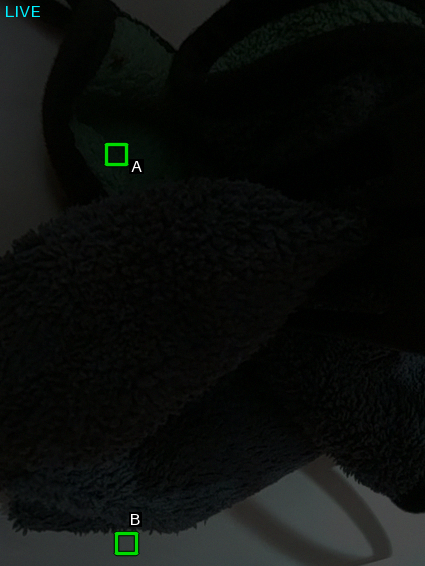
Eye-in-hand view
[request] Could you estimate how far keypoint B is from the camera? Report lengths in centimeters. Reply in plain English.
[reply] Relative to the camera, keypoint B sits at a depth of 14.0 centimeters.
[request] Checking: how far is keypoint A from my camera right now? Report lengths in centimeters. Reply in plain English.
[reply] From the lens, keypoint A is about 12.8 centimeters away.
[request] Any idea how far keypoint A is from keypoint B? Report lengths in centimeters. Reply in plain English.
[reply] In the real scene, keypoint A and keypoint B are separated by 9.5 centimeters, point to point.
